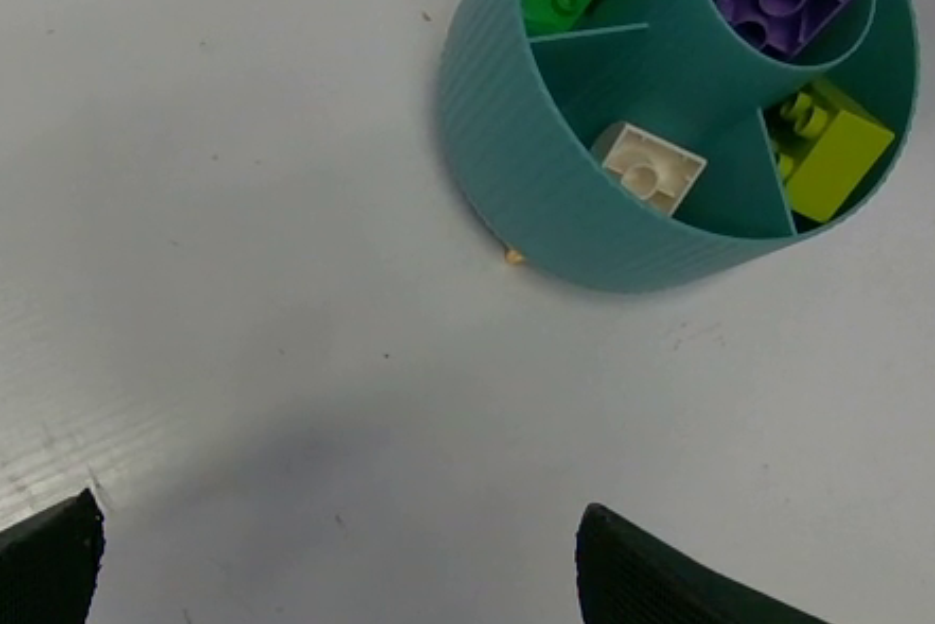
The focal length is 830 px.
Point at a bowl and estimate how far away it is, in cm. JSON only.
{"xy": [539, 158], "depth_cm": 25.7}
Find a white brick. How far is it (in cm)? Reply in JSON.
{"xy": [649, 168], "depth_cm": 27.4}
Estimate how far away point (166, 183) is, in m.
0.301
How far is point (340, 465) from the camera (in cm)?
30.8
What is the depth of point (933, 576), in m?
0.372
